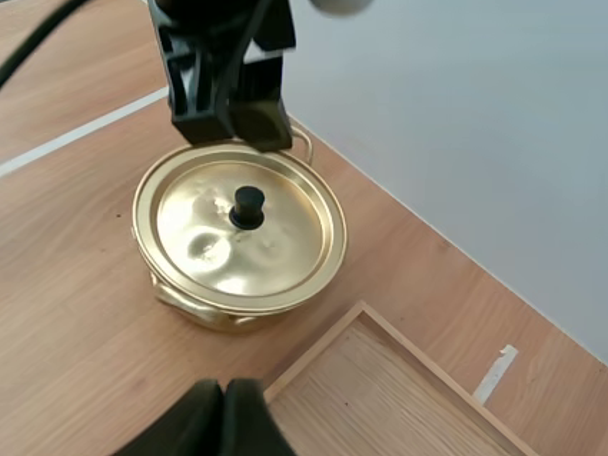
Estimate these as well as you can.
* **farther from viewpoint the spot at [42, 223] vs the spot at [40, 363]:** spot at [42, 223]
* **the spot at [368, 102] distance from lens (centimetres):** 55.7
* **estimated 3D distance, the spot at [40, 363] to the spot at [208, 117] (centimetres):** 27.1
